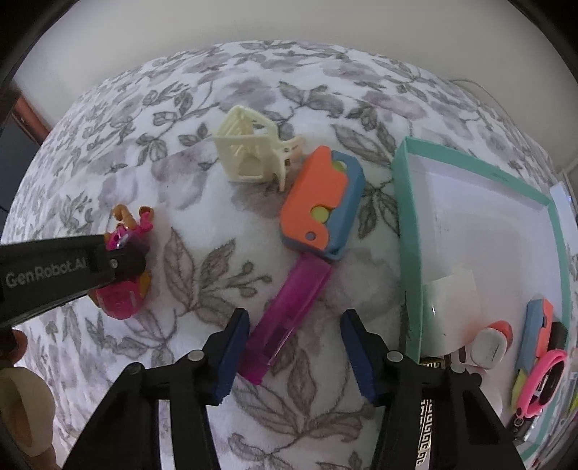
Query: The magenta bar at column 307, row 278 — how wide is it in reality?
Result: 1.9 cm
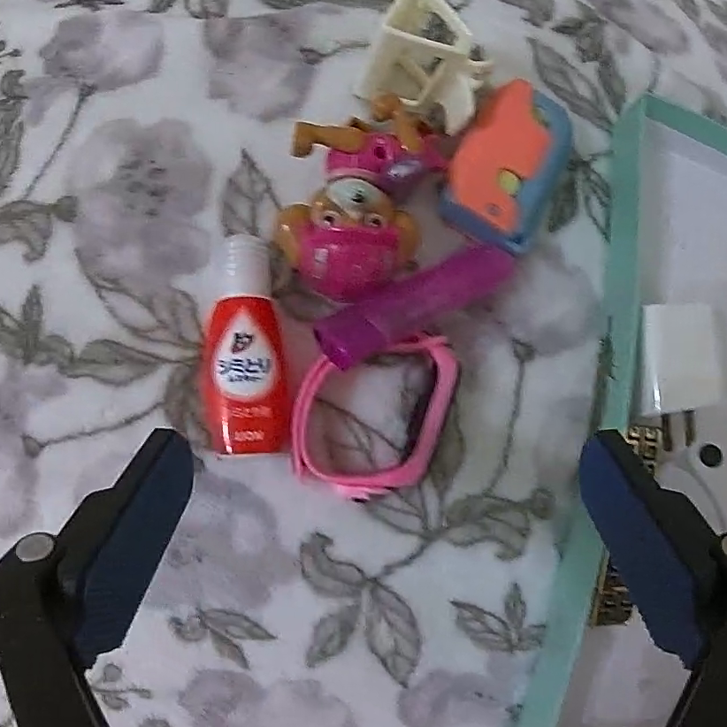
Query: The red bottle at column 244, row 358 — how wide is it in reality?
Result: 2.7 cm
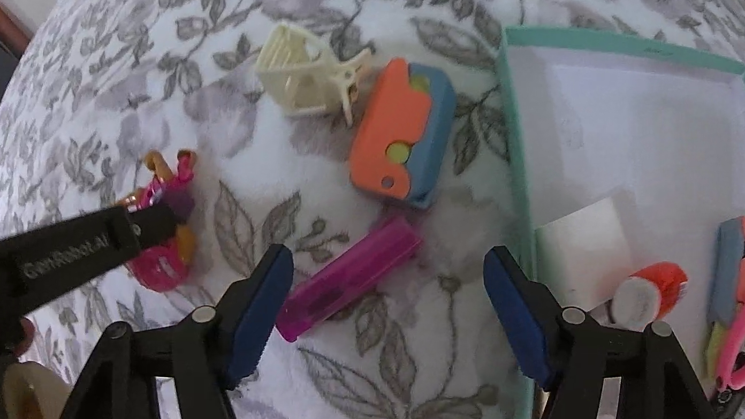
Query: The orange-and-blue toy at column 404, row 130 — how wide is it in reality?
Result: 4.1 cm
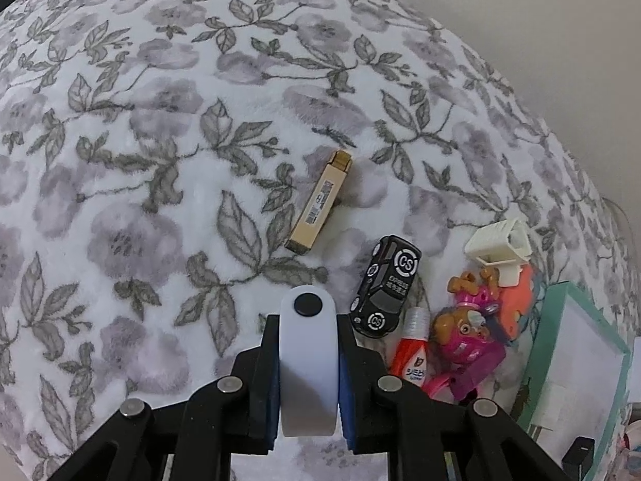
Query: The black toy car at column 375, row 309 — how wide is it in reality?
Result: 3.2 cm
